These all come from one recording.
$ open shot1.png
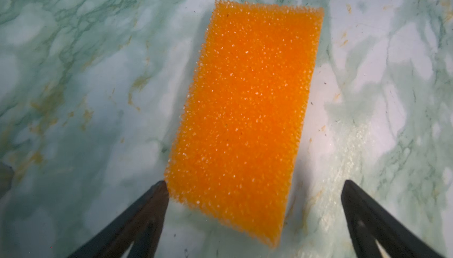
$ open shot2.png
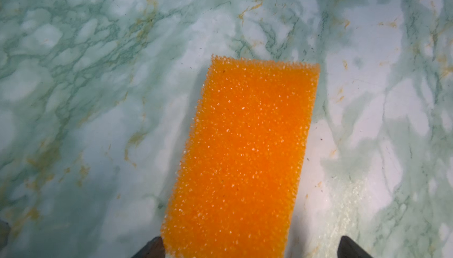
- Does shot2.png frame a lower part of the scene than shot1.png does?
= no
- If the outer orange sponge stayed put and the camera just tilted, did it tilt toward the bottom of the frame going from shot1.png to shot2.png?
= no
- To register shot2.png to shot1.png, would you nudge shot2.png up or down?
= up
